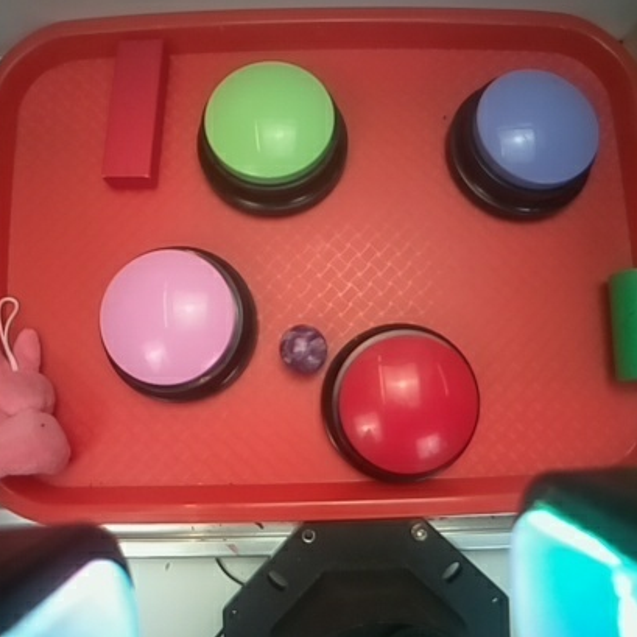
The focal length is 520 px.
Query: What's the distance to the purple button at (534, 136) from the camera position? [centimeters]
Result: 26.9 centimeters.
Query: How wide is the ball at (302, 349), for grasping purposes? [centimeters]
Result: 2.5 centimeters.
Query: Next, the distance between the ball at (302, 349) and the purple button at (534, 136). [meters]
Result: 0.169 meters.
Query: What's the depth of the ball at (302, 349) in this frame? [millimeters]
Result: 269 millimeters.
